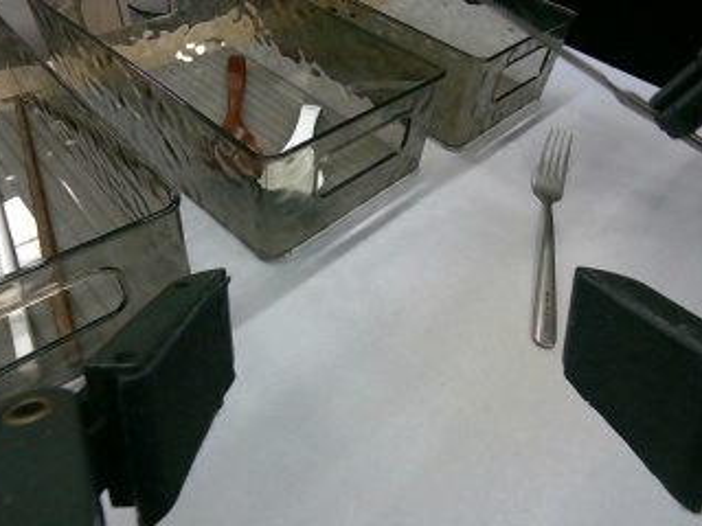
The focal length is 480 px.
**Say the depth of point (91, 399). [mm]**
66 millimeters

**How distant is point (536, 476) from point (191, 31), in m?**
0.444 meters

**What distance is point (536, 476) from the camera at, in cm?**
21.6 centimeters

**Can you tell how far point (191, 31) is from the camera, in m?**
0.436 meters

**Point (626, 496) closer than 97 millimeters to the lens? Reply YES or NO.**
NO

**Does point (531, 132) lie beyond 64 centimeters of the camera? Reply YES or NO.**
NO

